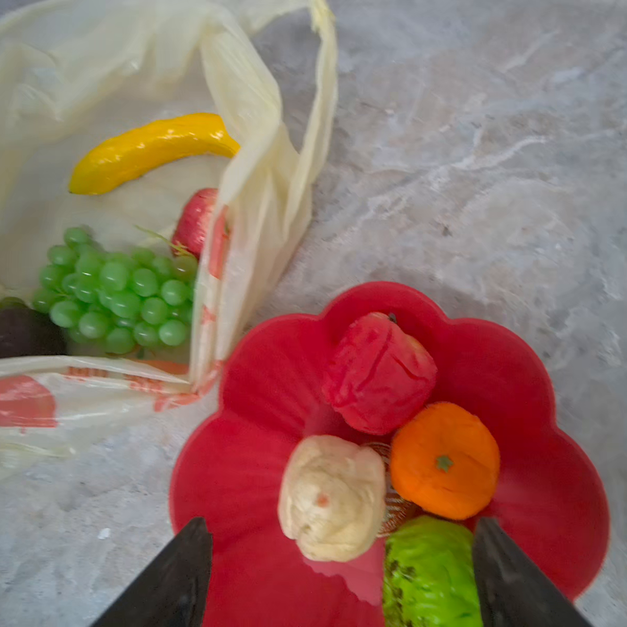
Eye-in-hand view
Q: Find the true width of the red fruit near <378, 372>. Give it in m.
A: 0.064 m.
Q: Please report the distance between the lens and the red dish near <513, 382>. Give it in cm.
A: 23.5 cm.
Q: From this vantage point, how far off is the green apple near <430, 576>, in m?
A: 0.180 m.
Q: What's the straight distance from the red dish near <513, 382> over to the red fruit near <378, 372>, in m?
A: 0.097 m.
